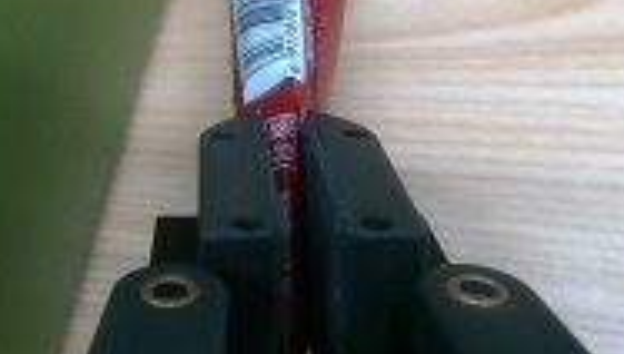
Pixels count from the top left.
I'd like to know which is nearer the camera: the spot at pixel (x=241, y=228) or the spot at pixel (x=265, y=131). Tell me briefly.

Going with the spot at pixel (x=241, y=228).

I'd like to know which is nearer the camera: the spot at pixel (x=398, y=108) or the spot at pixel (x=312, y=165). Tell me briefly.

Going with the spot at pixel (x=312, y=165).

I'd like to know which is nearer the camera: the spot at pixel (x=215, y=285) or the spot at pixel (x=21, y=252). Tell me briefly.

Going with the spot at pixel (x=215, y=285).

